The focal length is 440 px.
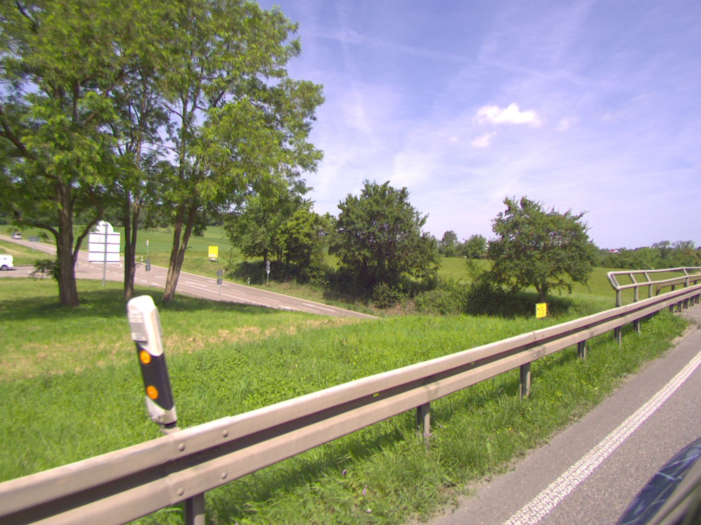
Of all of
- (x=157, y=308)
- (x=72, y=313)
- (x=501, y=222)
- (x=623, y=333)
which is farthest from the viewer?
(x=501, y=222)

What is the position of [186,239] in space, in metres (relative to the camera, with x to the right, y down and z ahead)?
(-7.65, -1.02, 19.77)

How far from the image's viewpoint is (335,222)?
153 feet

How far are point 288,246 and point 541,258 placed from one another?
1165 inches

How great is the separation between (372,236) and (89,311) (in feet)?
95.6

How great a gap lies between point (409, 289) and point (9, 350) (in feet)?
119

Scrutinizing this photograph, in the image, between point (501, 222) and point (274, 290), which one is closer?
point (501, 222)

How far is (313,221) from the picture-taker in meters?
49.3

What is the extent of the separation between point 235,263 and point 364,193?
28.3 meters

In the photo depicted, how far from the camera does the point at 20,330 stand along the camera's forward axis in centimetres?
1107

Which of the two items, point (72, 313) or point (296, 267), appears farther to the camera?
point (296, 267)

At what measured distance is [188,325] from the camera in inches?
499

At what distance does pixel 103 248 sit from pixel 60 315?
25718 millimetres

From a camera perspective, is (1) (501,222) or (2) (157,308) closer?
(2) (157,308)

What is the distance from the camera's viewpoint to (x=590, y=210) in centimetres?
3369

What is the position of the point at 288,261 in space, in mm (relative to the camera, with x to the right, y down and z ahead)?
(-7813, -62, 54125)

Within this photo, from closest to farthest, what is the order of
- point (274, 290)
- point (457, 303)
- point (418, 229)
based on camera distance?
point (457, 303), point (418, 229), point (274, 290)

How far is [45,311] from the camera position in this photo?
16115 mm

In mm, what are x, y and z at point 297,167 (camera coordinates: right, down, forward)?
(-2311, -3945, 18663)

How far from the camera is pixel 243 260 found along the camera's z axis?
224 ft

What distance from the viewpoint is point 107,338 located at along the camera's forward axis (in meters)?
9.84

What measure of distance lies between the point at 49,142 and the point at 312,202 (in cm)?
4395

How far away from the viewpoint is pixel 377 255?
42.9 m
